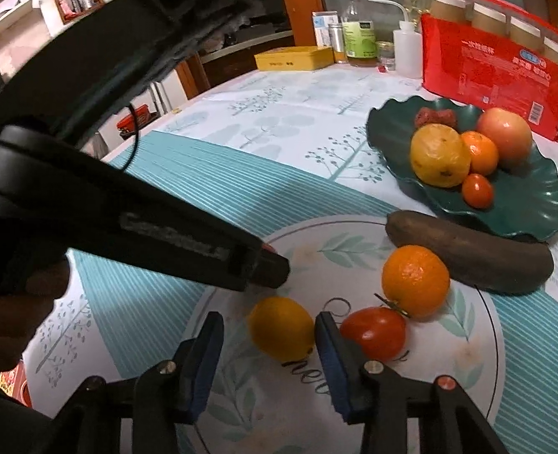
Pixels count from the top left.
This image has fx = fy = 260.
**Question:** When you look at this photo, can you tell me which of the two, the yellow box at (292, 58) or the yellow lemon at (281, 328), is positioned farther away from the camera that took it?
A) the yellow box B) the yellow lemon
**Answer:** A

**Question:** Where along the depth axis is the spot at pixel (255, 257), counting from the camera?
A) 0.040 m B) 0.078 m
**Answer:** B

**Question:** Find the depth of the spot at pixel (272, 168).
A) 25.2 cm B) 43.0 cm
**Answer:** A

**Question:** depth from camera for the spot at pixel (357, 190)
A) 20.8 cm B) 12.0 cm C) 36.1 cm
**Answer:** A

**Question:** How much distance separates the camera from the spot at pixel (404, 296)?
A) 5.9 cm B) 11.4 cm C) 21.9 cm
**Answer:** B

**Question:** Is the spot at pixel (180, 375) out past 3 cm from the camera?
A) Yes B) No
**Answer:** A

